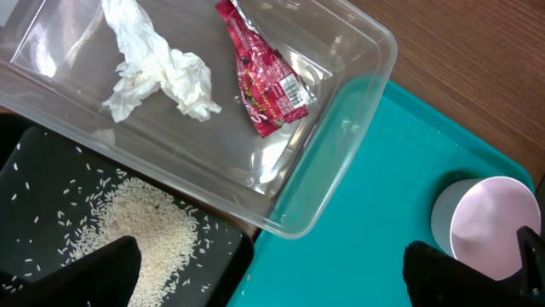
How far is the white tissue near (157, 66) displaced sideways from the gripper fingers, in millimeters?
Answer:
It comes to 101 millimeters left.
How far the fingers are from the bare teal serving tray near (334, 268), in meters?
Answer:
roughly 0.273 meters
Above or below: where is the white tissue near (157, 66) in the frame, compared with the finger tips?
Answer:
The white tissue near (157, 66) appears above the finger tips in the frame.
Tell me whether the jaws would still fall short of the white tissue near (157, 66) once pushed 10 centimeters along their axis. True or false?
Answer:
True.
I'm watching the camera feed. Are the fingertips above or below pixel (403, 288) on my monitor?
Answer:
In the image, the fingertips are above pixel (403, 288).
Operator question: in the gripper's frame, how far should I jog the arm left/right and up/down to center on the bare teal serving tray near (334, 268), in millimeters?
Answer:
It's 75 millimeters right and 200 millimeters down in the gripper's frame.
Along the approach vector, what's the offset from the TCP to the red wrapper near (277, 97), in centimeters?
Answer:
The red wrapper near (277, 97) is 21.1 centimeters ahead.
